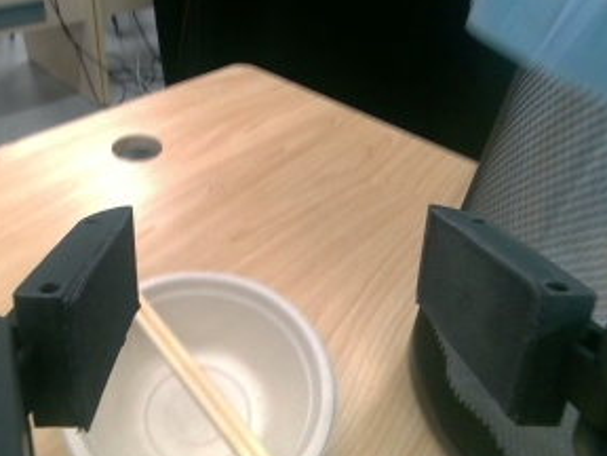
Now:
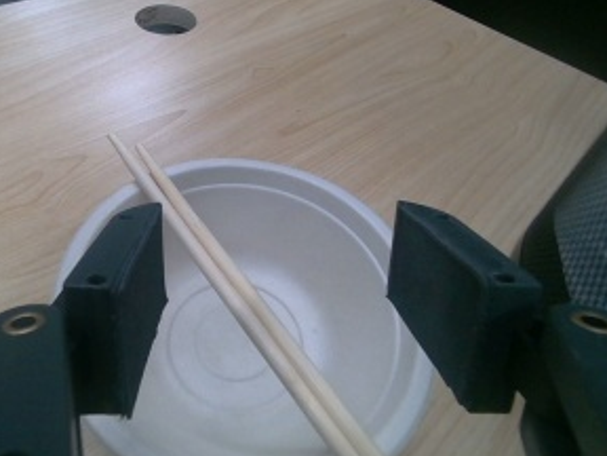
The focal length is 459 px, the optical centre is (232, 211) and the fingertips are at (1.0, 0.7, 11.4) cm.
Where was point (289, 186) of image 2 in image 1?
[233, 290]
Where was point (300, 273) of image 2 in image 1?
[245, 356]
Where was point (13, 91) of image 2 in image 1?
[15, 221]
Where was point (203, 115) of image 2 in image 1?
[168, 230]
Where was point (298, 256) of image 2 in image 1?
[242, 343]
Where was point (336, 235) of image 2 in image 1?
[267, 326]
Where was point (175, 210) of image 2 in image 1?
[145, 316]
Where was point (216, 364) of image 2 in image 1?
[183, 433]
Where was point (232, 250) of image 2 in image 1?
[193, 342]
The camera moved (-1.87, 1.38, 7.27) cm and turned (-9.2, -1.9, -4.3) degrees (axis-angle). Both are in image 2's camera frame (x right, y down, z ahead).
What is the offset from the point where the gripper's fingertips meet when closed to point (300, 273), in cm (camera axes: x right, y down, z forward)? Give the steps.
Match in image 1: (245, 356)
Lens distortion: small
Without the rotation = (245, 356) rotated by (9.2, 1.9, 4.3) degrees = (252, 279)
Parallax in x = 252 - 300 = -48 px
Pixels from centre = 252 - 232 = 20 px
Depth = (focal length * move right - pixels from centre * move ahead) / parallax = (459 * (-1.87) - 20 * 7.27) / (-48) = (-858.33 - 145.4) / (-48) = -1003.73 / (-48) = 20.9 cm
Right of the camera = (x - centre x) * depth / focal length = (300 - 232) * 20.9 / 459 = 3.1 cm
Down from the camera = (y - centre y) * depth / focal length = (273 - 211) * 20.9 / 459 = 2.8 cm
Offset = (right, down, depth) - fingertips = (3.1, 2.8, 20.9) - (1.0, 0.7, 11.4) = (2.1, 2.1, 9.5) cm
Would closing now pinch that exact spot? no
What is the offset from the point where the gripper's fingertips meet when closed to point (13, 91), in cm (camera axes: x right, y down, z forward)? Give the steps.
Match in image 1: (15, 221)
Lens distortion: small
Without the rotation = (15, 221) rotated by (9.2, 1.9, 4.3) degrees = (33, 132)
Parallax in y = 132 - 91 = 41 px
Pixels from centre = 132 - 211 = -79 px
Depth = (focal length * move down - pixels from centre * move ahead) / parallax = (459 * 1.38 - (-79) * 7.27) / 41 = (633.42 - (-574.33)) / 41 = 1207.75 / 41 = 29.5 cm
Right of the camera = (x - centre x) * depth / focal length = (13 - 232) * 29.5 / 459 = -14.1 cm
Down from the camera = (y - centre y) * depth / focal length = (91 - 211) * 29.5 / 459 = -7.7 cm
Offset = (right, down, depth) - fingertips = (-14.1, -7.7, 29.5) - (1.0, 0.7, 11.4) = (-15.1, -8.4, 18.1) cm
Would closing now pinch that exact spot? no
